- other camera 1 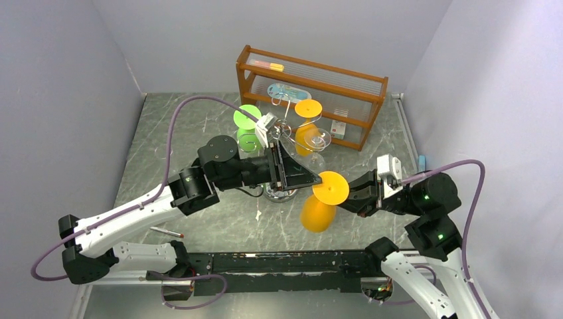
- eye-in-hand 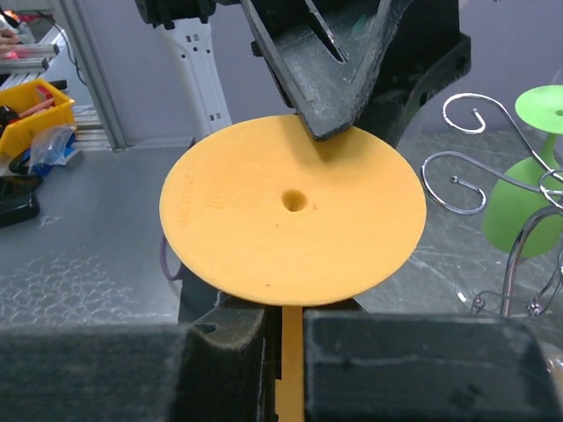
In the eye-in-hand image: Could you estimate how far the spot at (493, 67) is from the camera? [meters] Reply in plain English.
The spot at (493, 67) is at a depth of 0.823 m.
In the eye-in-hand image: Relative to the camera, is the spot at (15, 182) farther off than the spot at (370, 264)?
yes
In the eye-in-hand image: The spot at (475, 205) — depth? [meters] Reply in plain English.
Along the camera's viewing axis, the spot at (475, 205) is 0.712 m out.
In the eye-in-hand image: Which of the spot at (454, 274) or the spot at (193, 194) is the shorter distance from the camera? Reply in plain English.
The spot at (454, 274) and the spot at (193, 194) differ in depth, and the closer of them is the spot at (193, 194).
